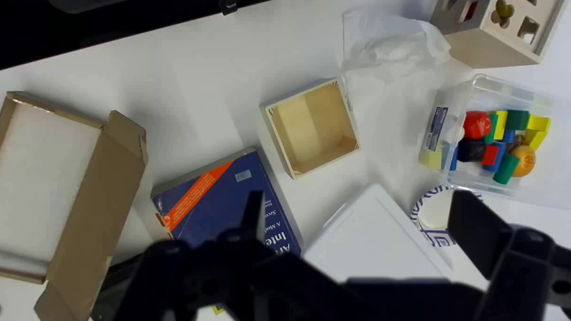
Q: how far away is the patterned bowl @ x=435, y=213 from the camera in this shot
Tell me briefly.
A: About 72.2 centimetres from the camera.
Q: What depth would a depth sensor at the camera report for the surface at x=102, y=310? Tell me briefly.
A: I'd say 52.4 centimetres.
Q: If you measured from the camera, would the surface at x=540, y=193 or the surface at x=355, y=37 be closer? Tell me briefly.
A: The surface at x=355, y=37.
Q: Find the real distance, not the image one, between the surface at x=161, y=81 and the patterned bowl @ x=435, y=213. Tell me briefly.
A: Close to 59.2 centimetres.
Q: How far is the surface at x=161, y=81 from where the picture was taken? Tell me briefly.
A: That's 55.3 centimetres.
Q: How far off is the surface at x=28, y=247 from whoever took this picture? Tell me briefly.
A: About 53.8 centimetres.
